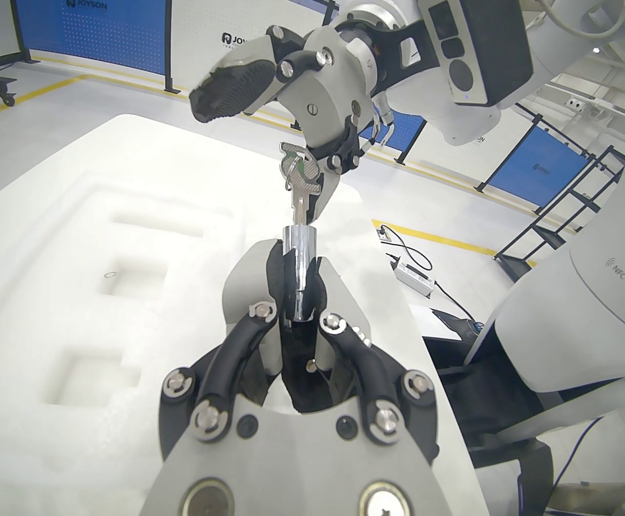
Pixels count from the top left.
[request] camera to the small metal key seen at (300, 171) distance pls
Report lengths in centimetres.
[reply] Approximately 13.0 cm.
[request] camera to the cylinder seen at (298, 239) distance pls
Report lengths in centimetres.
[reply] Approximately 12.3 cm.
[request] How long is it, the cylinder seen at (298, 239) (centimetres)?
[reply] Approximately 5.0 cm.
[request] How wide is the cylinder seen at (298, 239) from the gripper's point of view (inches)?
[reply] Approximately 0.6 in.
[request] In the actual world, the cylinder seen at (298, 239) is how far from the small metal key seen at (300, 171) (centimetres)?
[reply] Approximately 3.9 cm.
